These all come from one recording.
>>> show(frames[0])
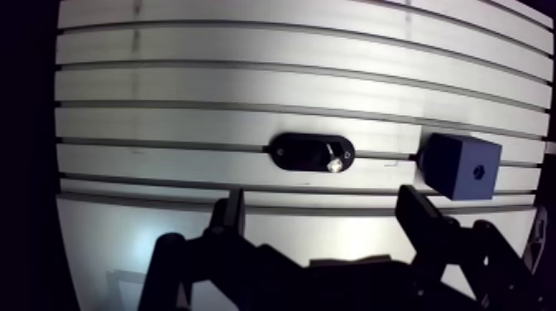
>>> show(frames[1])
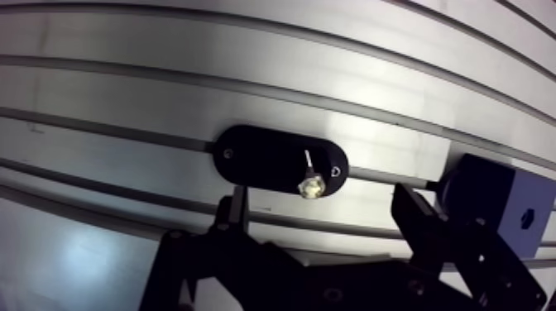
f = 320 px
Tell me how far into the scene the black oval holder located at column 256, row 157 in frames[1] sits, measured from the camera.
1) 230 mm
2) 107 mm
1
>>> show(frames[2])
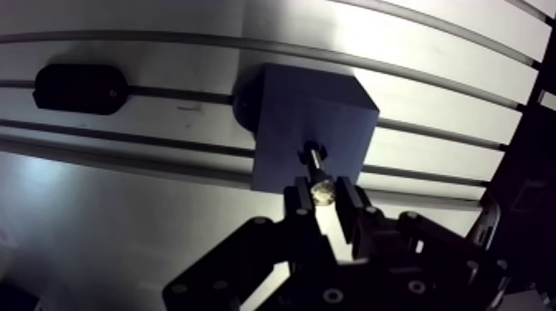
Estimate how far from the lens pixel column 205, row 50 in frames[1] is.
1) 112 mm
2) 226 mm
2
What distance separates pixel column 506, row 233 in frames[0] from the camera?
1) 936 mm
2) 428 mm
2
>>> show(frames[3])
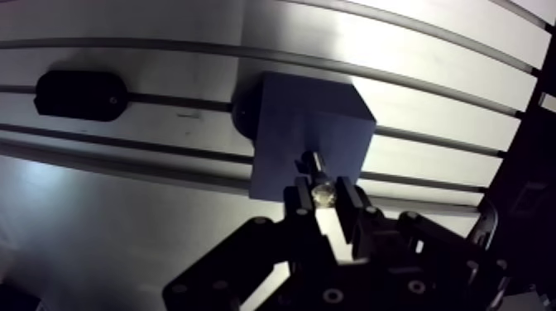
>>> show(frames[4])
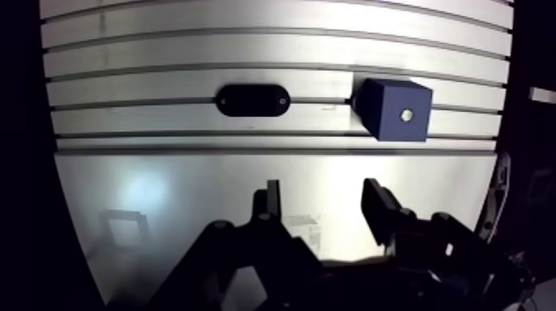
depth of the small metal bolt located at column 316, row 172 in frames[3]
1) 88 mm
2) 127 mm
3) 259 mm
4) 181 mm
4
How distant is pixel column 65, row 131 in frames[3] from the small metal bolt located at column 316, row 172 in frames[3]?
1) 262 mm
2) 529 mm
1
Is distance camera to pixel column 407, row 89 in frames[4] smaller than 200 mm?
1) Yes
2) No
2
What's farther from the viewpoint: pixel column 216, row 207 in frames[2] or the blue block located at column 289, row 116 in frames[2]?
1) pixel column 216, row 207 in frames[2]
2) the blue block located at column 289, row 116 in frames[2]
1
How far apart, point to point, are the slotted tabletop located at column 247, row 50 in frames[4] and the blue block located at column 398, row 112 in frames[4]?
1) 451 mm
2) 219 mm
2
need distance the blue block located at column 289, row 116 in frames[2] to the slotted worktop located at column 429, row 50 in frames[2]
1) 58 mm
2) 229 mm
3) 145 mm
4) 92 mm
3
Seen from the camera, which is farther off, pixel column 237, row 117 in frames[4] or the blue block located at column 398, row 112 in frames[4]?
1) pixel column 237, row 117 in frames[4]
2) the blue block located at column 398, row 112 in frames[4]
1
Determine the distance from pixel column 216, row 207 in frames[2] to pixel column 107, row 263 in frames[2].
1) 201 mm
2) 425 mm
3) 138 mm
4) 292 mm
1
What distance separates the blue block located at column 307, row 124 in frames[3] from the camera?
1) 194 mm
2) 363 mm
1
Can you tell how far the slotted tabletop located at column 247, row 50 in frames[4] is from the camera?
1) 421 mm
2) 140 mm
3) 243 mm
1
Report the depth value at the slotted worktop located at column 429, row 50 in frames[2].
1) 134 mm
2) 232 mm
2
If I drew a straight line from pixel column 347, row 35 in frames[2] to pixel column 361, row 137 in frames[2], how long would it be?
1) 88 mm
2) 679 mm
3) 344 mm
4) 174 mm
1
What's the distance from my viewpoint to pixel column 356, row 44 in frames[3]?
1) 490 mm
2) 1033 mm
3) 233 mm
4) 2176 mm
3
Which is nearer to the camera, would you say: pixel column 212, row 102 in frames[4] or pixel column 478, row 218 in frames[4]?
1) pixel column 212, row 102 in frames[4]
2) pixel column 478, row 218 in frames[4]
1
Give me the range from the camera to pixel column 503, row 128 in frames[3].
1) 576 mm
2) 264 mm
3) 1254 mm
2
